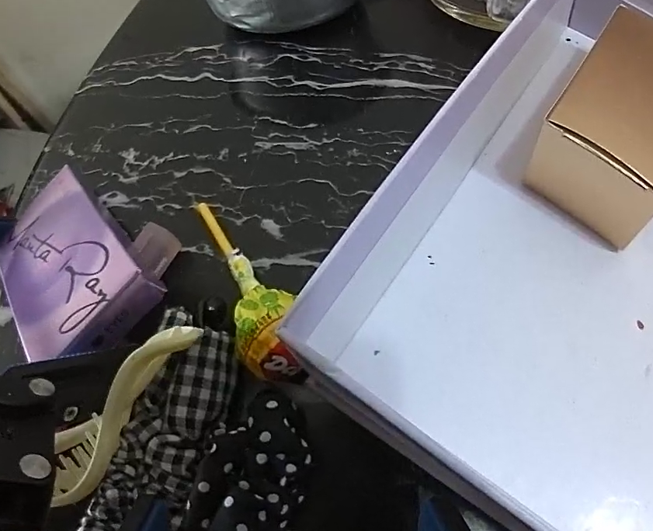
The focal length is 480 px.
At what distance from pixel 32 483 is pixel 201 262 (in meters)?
0.106

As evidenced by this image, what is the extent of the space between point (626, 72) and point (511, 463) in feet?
0.464

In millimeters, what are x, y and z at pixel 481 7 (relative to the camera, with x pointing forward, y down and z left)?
(194, -125, -72)

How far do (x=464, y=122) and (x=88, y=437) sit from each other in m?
0.143

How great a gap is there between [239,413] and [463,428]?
7.1 cm

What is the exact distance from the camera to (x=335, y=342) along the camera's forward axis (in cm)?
13.3

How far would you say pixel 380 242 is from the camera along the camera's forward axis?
12.3 cm

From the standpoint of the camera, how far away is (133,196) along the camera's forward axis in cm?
19.1

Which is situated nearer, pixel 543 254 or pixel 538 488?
pixel 538 488

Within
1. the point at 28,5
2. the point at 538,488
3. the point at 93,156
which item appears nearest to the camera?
the point at 538,488

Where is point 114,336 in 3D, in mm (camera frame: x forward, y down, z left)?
(139, 20, 67)

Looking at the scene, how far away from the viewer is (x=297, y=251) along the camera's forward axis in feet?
0.553

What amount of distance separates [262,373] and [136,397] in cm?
3.8

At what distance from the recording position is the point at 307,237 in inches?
6.70

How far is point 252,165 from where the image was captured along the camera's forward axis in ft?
0.616

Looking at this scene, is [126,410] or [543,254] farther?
[543,254]

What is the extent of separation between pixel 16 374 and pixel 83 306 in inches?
1.49

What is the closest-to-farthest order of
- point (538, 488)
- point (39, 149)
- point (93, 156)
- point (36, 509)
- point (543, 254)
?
point (36, 509)
point (538, 488)
point (543, 254)
point (93, 156)
point (39, 149)

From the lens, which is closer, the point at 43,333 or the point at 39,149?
the point at 43,333

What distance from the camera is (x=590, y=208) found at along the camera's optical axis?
0.143m

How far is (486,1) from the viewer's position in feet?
0.619

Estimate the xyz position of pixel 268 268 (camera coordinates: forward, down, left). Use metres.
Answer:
(0.167, 0.001, 0.020)

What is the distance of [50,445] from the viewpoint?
89 mm
